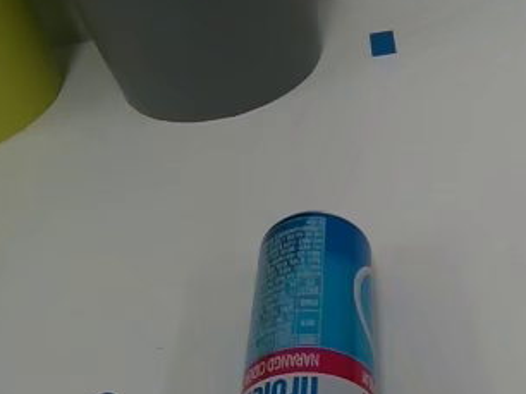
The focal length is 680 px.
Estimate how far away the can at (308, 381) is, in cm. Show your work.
Real size ≈ 4.9 cm
Endpoints: (244, 374), (375, 390)
Apparent size = √((375 − 244)² + (390 − 374)²) = 132 px
Distance from the camera = focal length × real size ÷ apparent size = 680 × 4.9 ÷ 132 = 25.2 cm
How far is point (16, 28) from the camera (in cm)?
48.2
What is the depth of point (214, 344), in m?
0.325
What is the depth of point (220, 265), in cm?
36.4
